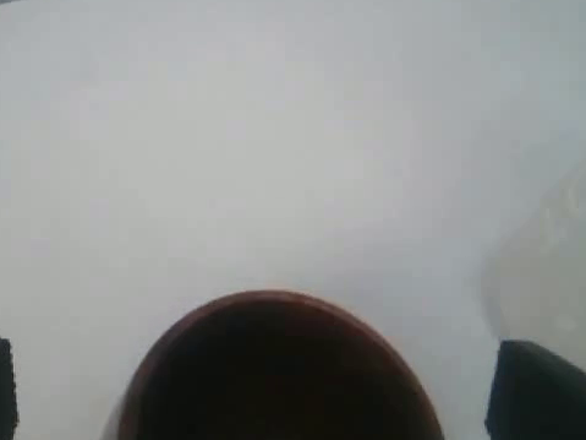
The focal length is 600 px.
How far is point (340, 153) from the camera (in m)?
0.295
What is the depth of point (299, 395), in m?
0.168
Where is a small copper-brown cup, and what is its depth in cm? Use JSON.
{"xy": [274, 373], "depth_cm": 16.3}
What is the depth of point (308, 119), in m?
0.306
